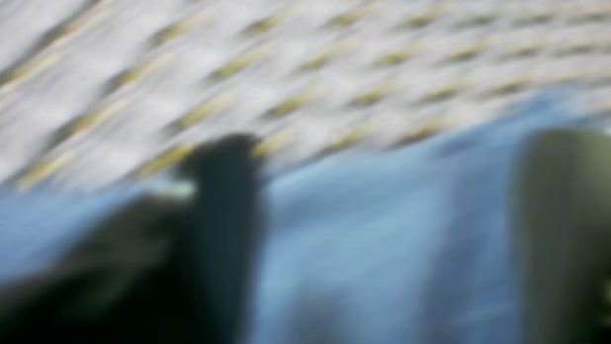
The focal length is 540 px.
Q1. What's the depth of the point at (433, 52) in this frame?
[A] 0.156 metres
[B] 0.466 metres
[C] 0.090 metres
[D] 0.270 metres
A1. [D] 0.270 metres

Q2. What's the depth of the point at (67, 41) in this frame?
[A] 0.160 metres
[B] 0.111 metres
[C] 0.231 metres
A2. [C] 0.231 metres

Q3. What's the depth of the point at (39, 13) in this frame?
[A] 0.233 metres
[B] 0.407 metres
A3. [A] 0.233 metres

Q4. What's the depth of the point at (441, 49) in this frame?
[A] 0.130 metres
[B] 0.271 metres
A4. [B] 0.271 metres

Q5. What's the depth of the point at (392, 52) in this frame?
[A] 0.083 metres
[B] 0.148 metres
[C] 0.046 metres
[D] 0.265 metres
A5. [D] 0.265 metres

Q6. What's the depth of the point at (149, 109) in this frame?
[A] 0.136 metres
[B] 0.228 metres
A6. [B] 0.228 metres

